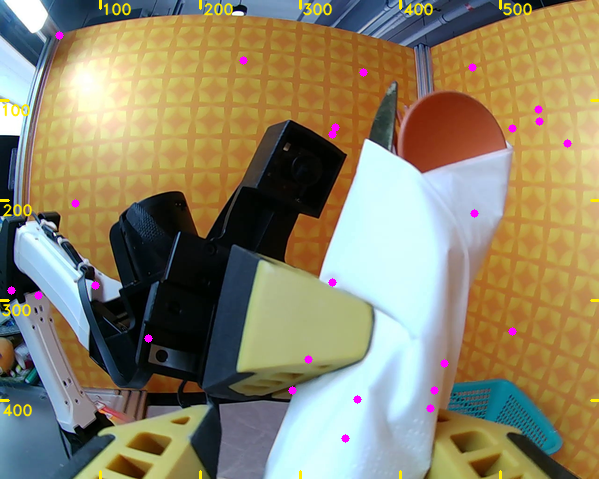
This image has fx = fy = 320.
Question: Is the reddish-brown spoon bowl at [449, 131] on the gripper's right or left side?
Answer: Right.

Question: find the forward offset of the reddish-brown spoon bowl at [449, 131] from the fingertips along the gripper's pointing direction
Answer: Around 4.1 cm.

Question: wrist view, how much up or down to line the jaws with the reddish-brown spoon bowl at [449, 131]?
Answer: 8.1 cm up.

